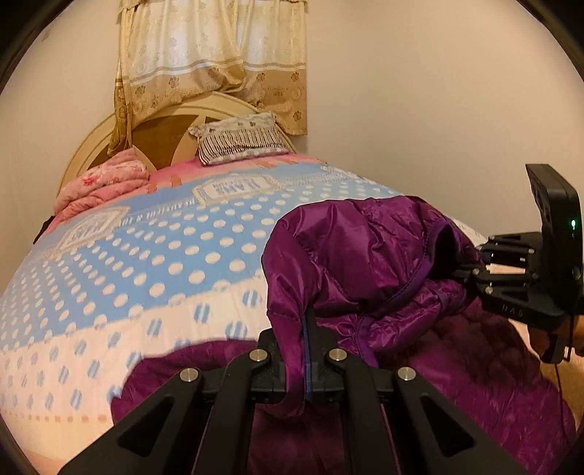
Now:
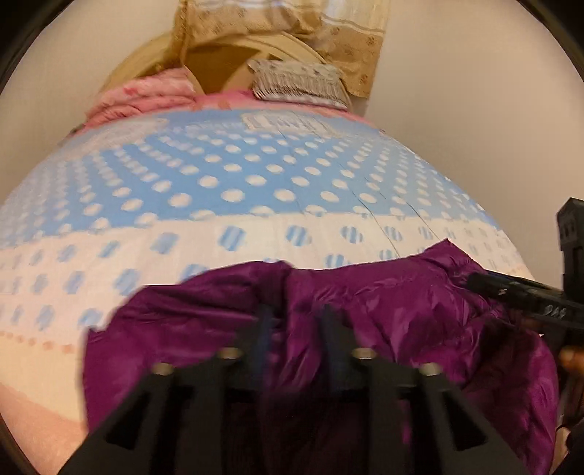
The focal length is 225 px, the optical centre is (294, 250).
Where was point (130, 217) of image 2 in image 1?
[123, 311]
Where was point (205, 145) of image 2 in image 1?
[166, 232]
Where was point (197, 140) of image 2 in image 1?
[158, 227]
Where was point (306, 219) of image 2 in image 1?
[256, 283]
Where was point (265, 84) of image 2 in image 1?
[208, 149]
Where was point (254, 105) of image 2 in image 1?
[203, 173]
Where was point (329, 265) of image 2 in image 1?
hidden
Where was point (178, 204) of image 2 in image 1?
[156, 294]
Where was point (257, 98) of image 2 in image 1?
[204, 164]
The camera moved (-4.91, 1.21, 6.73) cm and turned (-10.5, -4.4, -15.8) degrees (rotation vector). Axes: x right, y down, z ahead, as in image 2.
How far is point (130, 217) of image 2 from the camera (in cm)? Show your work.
Match in image 1: (123, 311)
Lens distortion: too large to triangulate
Depth by eye ~ 22.7 cm
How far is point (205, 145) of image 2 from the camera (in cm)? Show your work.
Match in image 1: (166, 232)
Lens distortion: too large to triangulate
Depth by eye ~ 41.7 cm
